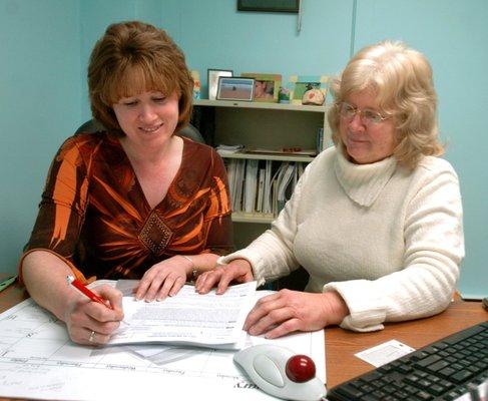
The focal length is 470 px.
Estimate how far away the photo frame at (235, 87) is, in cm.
281.8
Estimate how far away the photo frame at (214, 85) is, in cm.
292.6
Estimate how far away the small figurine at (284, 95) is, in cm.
285.5
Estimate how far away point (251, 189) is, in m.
2.910
